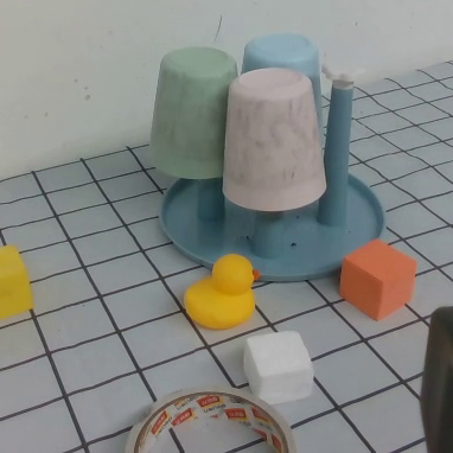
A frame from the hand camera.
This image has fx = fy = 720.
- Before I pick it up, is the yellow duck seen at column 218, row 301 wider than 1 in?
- yep
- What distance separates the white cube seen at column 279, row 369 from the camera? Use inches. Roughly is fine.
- About 17 in from the camera.
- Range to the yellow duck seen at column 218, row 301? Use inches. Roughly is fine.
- Depth: 19 in.
